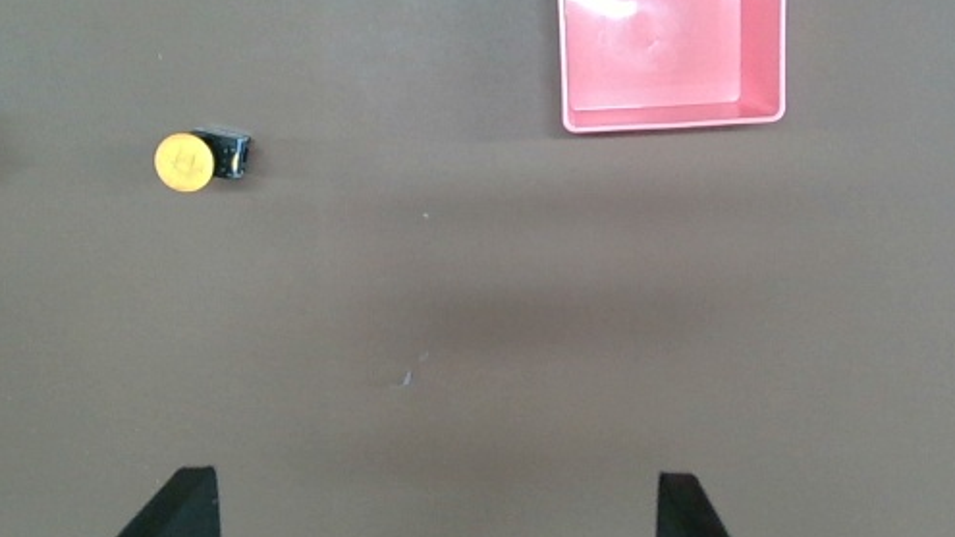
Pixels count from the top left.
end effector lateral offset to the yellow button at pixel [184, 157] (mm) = 191 left
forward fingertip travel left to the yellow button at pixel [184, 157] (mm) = 339
